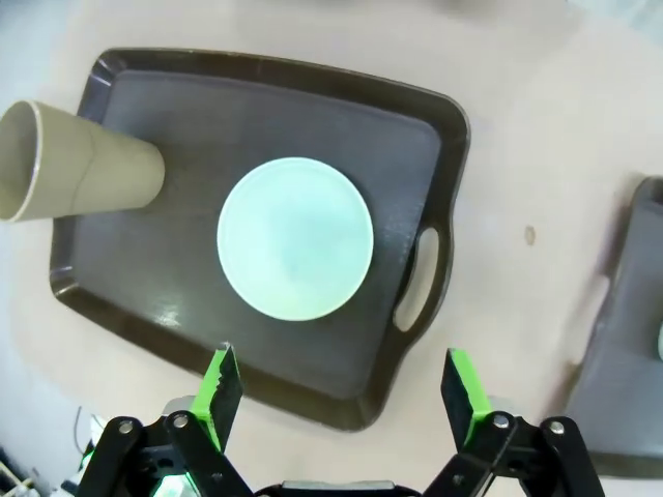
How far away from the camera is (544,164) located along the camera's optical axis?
0.279 m

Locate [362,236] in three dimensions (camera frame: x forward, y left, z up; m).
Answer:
(0.260, -0.018, 0.014)

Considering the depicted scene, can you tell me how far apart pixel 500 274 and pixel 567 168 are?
0.365ft

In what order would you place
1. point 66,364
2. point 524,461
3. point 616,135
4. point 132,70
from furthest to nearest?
point 66,364
point 132,70
point 616,135
point 524,461

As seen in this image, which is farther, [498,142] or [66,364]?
[66,364]

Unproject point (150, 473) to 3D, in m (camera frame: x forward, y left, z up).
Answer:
(0.094, 0.058, -0.068)

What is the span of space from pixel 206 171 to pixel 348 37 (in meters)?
0.176

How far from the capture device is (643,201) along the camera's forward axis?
257 mm

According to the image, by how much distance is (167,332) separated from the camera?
34.7cm

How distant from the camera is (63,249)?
1.164ft

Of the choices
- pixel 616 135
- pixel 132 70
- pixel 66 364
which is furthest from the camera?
pixel 66 364

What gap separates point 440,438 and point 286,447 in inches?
6.03

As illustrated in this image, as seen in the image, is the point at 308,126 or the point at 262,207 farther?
the point at 308,126

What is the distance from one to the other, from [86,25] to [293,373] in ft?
1.627

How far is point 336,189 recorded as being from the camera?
26.7cm

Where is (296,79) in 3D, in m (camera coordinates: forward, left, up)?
(0.295, 0.034, 0.150)

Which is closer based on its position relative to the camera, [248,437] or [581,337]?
[581,337]

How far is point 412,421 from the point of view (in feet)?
1.051

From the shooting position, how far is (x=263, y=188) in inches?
10.65

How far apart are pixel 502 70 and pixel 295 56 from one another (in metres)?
0.183

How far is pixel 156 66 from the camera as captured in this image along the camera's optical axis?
32.0 cm

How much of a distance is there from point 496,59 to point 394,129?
0.116 m

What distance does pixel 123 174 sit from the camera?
0.875 ft
